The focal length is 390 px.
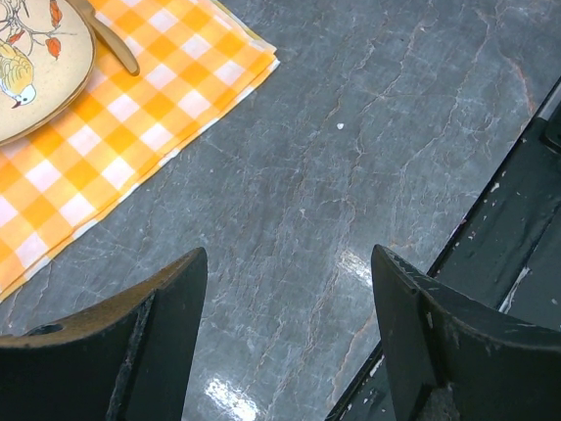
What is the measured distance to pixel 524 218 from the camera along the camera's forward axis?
35.3 cm

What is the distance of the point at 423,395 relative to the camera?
9.0 cm

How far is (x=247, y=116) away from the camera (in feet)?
1.284

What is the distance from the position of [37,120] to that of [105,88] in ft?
0.232

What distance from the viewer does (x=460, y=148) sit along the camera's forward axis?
37.8 centimetres

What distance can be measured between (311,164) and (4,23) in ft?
1.189

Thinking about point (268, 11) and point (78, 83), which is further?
point (268, 11)

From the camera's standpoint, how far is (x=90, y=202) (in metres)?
0.362

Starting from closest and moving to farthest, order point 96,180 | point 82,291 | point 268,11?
point 82,291 < point 96,180 < point 268,11

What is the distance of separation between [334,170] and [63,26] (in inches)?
12.77

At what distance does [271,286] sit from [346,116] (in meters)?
0.187

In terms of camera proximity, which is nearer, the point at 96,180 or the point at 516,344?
the point at 516,344

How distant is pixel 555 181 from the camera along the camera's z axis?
36.3cm

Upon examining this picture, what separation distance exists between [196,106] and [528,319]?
367 mm

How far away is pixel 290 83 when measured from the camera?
40.2 centimetres

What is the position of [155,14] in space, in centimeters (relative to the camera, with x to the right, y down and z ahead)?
(-13.9, -21.8, 42.6)

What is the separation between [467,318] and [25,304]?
14.75 inches

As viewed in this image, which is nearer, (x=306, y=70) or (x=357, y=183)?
(x=357, y=183)

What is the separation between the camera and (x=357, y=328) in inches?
13.00

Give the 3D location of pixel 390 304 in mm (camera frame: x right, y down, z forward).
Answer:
(34, 29, 119)

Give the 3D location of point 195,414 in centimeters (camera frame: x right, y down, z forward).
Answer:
(-6.9, 16.6, 31.3)

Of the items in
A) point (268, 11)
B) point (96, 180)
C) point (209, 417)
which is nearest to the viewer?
point (209, 417)

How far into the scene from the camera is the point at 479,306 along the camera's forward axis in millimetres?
88
